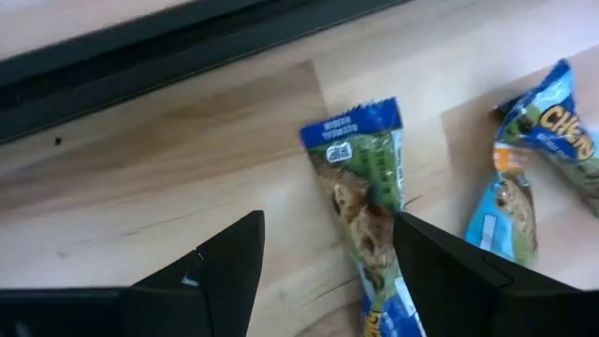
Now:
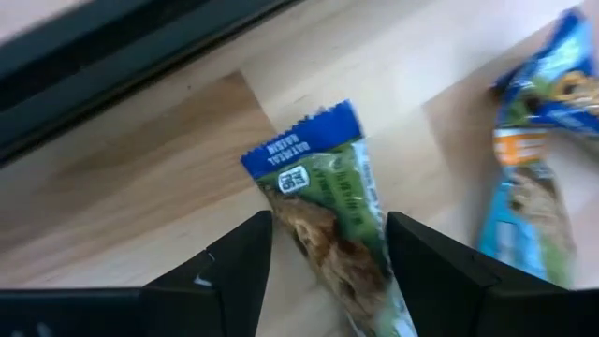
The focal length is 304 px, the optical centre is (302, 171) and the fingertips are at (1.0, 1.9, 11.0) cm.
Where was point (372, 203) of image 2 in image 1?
[398, 179]
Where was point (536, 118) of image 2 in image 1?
[527, 138]
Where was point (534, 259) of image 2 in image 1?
[508, 247]
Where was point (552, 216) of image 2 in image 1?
[526, 216]
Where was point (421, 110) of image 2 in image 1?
[439, 118]
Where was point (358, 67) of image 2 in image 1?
[399, 75]
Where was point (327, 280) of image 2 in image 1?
[351, 235]
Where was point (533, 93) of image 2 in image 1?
[526, 118]
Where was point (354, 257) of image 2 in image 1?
[379, 219]
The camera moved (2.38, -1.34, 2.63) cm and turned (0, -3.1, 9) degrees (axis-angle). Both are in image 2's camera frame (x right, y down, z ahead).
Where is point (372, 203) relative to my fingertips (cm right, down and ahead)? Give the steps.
Same point in image 1: (398, 179)
Lens distortion: small
With the camera's turn undone = (398, 179) rotated by (0, 3.1, -9) degrees = (416, 162)
Disparity in x = 416 - 372 = 44 px
Pixels from centre = 416 - 302 = 114 px
Depth = (focal length · move right - pixels from centre · move ahead) / disparity = (304 · 2.38 - 114 · 2.63) / 44 = (723.52 - 299.82) / 44 = 423.7 / 44 = 9.6 cm
Right of the camera = (x - centre x) · depth / focal length = (372 - 302) · 9.6 / 304 = 2.2 cm
Down from the camera = (y - centre y) · depth / focal length = (203 - 171) · 9.6 / 304 = 1.0 cm
From the fingertips = (right, down, depth) - fingertips = (2.2, 1.0, 9.6) - (1.0, 1.9, 11.0) = (1.2, -0.9, -1.4) cm
If I closed now, would that point be between the fingertips? maybe
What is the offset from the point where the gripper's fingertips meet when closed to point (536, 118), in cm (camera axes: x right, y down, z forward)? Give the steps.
Same point in image 1: (527, 138)
Lens distortion: small
With the camera's turn undone = (527, 138) rotated by (0, 3.1, -9) degrees = (545, 99)
Disparity in y = 99 - 118 = -19 px
Pixels from centre = 99 - 171 = -72 px
Depth = (focal length · move down - pixels from centre · move ahead) / disparity = (304 · (-1.34) - (-72) · 2.63) / (-19) = (-407.36 - (-189.36)) / (-19) = -218 / (-19) = 11.5 cm
Right of the camera = (x - centre x) · depth / focal length = (536 - 302) · 11.5 / 304 = 8.9 cm
Down from the camera = (y - centre y) · depth / focal length = (118 - 171) · 11.5 / 304 = -2.0 cm
From the fingertips = (right, down, depth) - fingertips = (8.9, -2.0, 11.5) - (1.0, 1.9, 11.0) = (7.9, -3.9, 0.5) cm
If I closed now, would that point be between the fingertips? no
